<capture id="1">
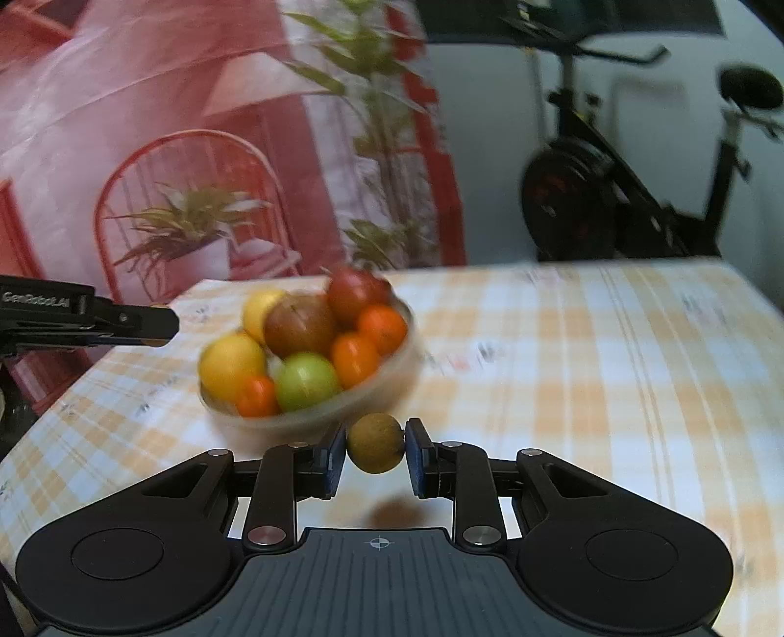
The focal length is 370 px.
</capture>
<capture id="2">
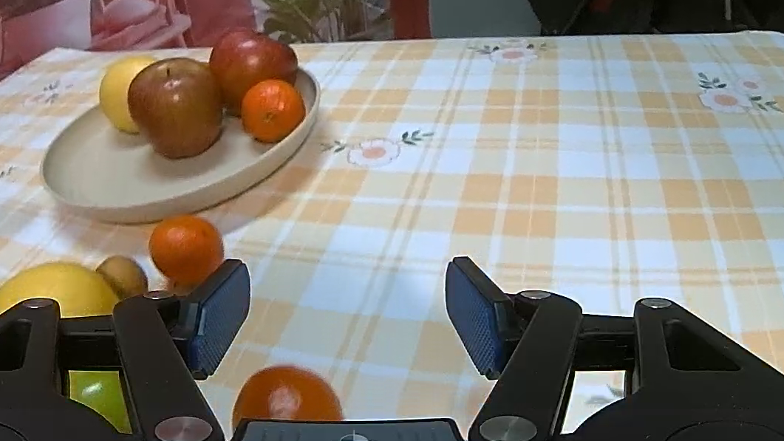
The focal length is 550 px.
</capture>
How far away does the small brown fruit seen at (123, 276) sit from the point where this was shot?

approx. 23.1 cm

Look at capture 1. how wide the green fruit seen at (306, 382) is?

approx. 4.3 cm

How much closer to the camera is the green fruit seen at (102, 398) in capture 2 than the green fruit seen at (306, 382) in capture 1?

8.6 cm

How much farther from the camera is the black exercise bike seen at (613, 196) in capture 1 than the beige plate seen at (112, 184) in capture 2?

56.5 cm

